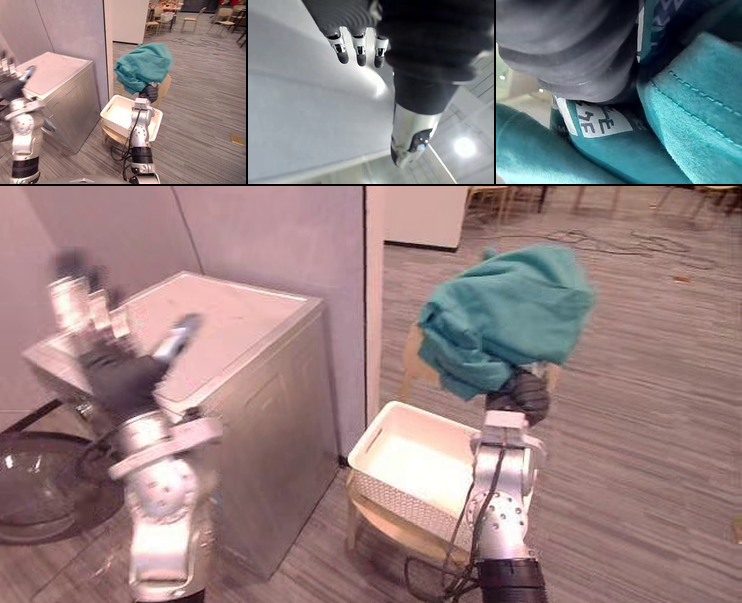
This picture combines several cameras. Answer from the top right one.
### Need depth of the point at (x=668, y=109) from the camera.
Approximately 6.7 centimetres

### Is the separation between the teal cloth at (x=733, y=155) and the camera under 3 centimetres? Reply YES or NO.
NO

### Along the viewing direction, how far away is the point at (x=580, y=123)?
Approximately 7.9 centimetres

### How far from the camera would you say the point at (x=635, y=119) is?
Approximately 7.8 centimetres

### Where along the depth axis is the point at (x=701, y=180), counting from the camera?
Approximately 6.6 centimetres

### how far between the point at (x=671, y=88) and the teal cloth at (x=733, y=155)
Approximately 3.1 centimetres

